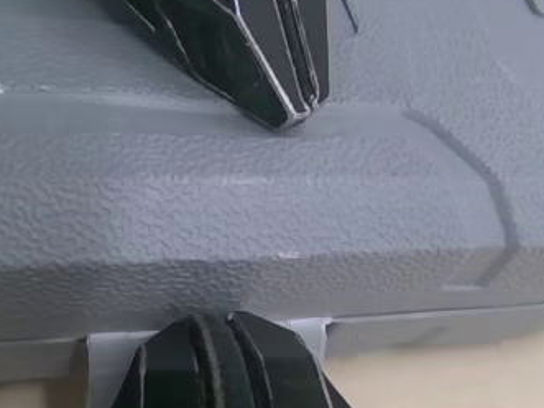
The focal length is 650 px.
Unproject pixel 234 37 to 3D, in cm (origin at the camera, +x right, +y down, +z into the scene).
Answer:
(-0.5, -2.3, 9.2)

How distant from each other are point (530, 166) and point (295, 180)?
4.2cm

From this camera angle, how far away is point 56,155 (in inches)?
3.35

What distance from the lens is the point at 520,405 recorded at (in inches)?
5.25

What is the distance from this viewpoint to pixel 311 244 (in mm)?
90

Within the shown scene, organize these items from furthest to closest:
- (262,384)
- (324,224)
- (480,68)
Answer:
(480,68), (324,224), (262,384)

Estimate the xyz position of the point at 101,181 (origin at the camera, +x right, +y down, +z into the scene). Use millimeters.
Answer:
(-23, -3, 86)

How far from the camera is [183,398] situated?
6.7 cm

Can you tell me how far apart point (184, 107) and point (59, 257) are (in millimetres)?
30

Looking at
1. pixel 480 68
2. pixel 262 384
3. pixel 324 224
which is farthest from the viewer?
pixel 480 68

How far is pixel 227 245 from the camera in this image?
0.278 ft

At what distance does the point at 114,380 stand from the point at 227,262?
2.3cm

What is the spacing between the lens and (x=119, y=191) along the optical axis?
0.09 metres

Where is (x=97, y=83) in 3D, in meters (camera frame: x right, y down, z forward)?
(-0.026, -0.018, 0.096)

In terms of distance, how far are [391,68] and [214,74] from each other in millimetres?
34

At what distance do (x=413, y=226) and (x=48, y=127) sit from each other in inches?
2.10

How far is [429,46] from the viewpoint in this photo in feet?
0.41

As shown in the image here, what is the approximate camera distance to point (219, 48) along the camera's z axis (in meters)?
0.09

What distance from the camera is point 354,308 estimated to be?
10.2cm

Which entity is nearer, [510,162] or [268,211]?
[268,211]

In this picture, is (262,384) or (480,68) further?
(480,68)

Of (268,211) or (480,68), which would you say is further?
(480,68)
